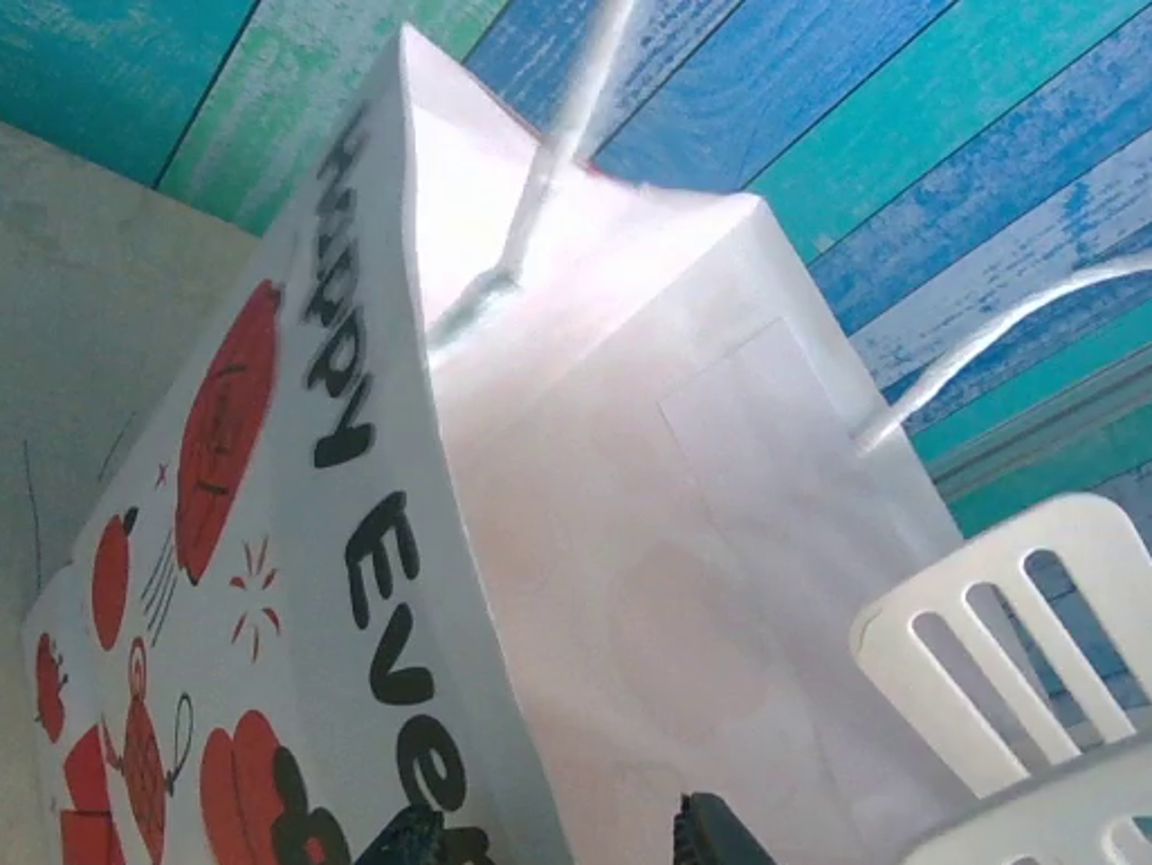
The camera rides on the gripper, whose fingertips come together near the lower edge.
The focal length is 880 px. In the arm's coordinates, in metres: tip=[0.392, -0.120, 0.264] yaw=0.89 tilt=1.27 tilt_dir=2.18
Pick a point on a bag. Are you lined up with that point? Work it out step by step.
Bag: pixel (528, 583)
Where the gripper would land, going straight down: (537, 853)
Gap right in the picture ~ 0.064 m
Gap up in the picture ~ 0.113 m
Picture right, in the arm's axes = (cos(yaw), sin(yaw)) = (cos(0.89), sin(0.89)) = (0.629, 0.777)
Picture up, in the arm's axes = (-sin(yaw), cos(yaw)) = (-0.777, 0.629)
Move = gap right * picture right + gap up * picture up = 0.064 * (0.629, 0.777) + 0.113 * (-0.777, 0.629) = (-0.048, 0.121) m
New position = tip + move = (0.392, -0.120) + (-0.048, 0.121) = (0.344, 0.001) m
Distance to move = sqrt((-0.048)**2 + 0.121**2) = 0.130 m
Lined up (within 0.02 m)? 0.130 >= 0.02, so no
